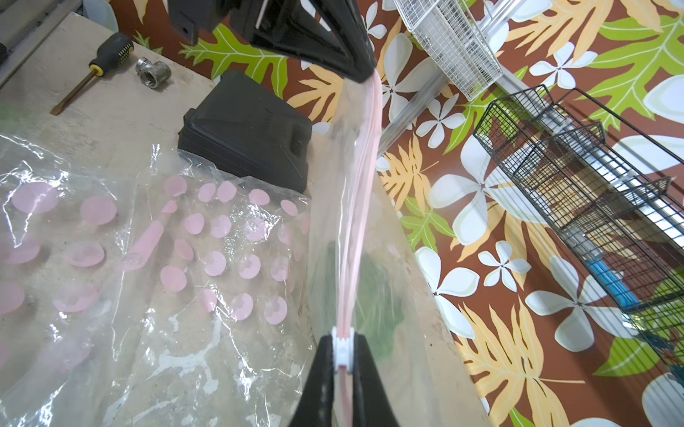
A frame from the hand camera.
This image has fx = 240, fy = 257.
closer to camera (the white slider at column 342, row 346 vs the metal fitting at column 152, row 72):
white slider
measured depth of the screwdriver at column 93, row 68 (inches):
13.1
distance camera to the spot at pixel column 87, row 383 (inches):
7.3
